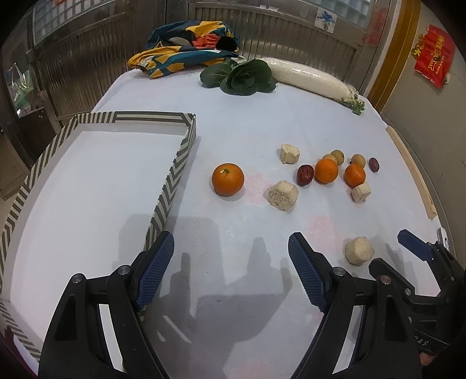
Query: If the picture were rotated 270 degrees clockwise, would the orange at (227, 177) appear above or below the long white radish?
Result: below
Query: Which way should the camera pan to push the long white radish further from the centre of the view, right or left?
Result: left
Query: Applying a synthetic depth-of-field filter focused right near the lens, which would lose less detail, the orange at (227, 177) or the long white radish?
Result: the orange
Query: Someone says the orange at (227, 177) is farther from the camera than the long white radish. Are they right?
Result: no
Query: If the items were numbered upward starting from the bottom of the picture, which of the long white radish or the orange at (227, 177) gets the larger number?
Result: the long white radish
